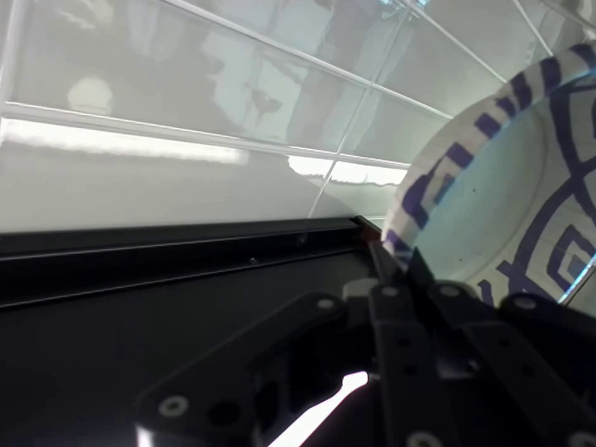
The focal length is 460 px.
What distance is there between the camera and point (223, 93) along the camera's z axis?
41.5 centimetres

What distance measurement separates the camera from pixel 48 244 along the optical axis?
359 millimetres

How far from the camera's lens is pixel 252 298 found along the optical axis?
491mm

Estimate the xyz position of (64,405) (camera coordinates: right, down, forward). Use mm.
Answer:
(-152, 119, 300)

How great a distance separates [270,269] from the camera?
55.2 cm

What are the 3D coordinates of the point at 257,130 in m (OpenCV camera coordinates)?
(-0.042, -0.096, 0.471)

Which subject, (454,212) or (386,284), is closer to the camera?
(386,284)

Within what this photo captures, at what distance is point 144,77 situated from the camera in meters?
0.353

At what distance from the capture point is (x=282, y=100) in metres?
0.472

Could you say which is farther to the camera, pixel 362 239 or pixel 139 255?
pixel 362 239

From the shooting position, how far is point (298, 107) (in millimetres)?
496

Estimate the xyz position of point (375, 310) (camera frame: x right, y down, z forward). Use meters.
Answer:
(0.020, 0.022, 0.115)

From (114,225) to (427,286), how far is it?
347 mm

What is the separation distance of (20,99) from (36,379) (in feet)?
0.602

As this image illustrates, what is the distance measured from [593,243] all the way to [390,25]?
400 mm

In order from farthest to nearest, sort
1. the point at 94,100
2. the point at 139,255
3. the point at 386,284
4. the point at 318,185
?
1. the point at 318,185
2. the point at 139,255
3. the point at 94,100
4. the point at 386,284

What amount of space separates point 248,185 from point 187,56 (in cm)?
17.3

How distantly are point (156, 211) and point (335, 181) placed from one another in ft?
0.912

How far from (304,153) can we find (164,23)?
24.3 centimetres

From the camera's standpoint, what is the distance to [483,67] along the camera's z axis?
2.493 ft

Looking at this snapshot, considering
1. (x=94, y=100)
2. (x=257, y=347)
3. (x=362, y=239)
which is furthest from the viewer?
(x=362, y=239)

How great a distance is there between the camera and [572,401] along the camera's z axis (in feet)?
0.248
